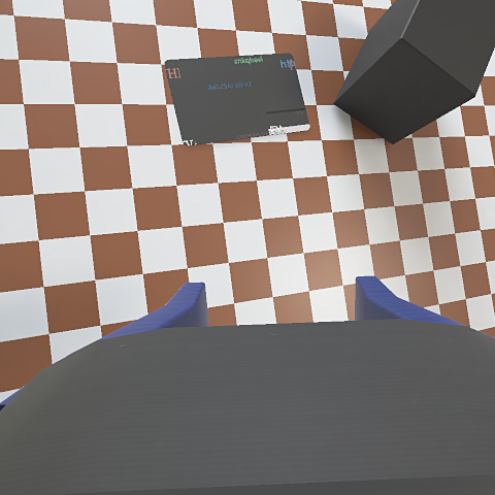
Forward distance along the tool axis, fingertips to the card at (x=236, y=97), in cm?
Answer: 16.2 cm
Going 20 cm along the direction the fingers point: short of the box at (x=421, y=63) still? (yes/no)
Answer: no
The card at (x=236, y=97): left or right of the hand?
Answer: left
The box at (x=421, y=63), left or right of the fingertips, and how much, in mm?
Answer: right: 77 mm
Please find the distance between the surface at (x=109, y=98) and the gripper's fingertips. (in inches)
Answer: 7.2 in
